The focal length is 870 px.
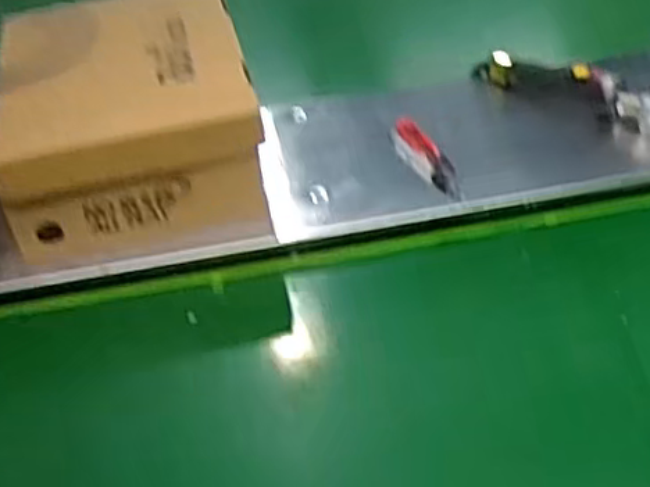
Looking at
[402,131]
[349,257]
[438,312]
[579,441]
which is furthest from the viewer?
[402,131]

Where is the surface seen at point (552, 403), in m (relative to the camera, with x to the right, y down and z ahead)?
(0.170, 0.120, 0.644)

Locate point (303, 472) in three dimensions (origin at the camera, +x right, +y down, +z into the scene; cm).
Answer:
(-1.5, 16.3, 61.2)

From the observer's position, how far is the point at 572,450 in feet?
2.023

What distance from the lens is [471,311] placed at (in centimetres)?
71.9

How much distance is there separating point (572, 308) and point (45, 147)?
1.544 ft

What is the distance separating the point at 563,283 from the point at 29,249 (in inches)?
18.97

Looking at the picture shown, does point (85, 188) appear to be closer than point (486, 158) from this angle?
Yes

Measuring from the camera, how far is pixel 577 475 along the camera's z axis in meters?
0.603

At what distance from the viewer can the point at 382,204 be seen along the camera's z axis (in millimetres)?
867

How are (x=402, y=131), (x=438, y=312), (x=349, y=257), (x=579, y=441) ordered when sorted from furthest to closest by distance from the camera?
(x=402, y=131) → (x=349, y=257) → (x=438, y=312) → (x=579, y=441)

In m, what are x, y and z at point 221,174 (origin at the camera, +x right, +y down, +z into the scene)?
(-0.096, -0.065, 0.815)

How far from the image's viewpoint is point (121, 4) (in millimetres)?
921

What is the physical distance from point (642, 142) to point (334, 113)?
33.7 centimetres

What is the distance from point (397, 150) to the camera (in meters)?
0.912

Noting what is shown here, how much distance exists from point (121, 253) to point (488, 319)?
352 millimetres

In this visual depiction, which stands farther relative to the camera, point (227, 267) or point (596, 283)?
point (227, 267)

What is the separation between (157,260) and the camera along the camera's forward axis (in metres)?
0.844

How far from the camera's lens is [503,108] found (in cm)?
95.0

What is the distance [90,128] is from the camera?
0.774 meters

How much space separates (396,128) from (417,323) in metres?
0.295

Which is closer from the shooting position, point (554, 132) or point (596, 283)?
point (596, 283)

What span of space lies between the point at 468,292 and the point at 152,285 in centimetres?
30.7
